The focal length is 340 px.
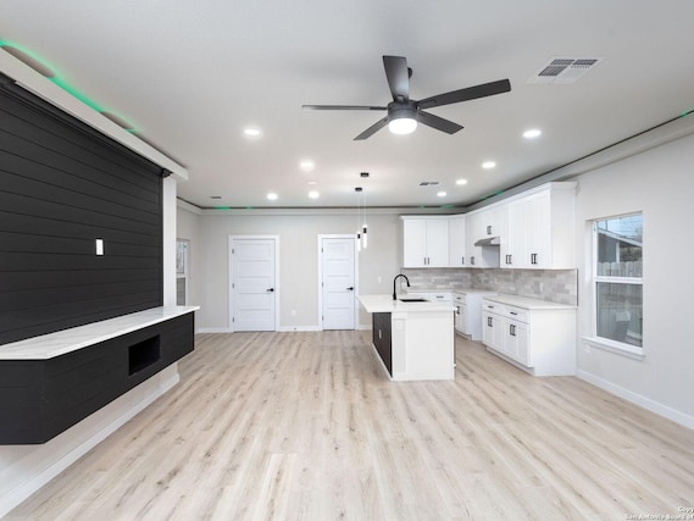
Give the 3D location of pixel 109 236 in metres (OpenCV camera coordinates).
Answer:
(-2.14, -0.22, 2.99)

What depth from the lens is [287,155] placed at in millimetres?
3796

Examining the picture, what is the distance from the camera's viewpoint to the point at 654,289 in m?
3.41

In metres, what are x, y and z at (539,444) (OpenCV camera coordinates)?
(1.55, 1.48, 2.76)

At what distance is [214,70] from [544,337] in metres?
4.69

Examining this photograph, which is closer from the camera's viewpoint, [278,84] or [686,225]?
[278,84]

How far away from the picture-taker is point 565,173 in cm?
448

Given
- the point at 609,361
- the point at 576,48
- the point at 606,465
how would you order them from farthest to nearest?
the point at 609,361 > the point at 606,465 > the point at 576,48

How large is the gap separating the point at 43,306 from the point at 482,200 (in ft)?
22.4

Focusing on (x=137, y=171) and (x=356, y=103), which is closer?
(x=356, y=103)

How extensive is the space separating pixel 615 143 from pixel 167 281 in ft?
17.2

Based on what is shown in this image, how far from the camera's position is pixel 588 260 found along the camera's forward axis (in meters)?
4.32

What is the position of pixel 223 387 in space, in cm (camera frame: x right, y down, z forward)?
(-149, 153, 404)

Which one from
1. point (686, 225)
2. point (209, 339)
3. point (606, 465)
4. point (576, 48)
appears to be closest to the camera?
point (576, 48)

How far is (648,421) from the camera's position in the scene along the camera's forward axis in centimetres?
318

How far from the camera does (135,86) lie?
2.32 meters

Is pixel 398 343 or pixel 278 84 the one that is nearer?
pixel 278 84

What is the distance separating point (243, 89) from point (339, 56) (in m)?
0.77

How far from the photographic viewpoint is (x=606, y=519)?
1.96 meters

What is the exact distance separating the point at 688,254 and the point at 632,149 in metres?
1.15

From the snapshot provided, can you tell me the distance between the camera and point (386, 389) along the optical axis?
3990mm

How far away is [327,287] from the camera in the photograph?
7.43 m

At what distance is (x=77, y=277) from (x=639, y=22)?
3.96 m
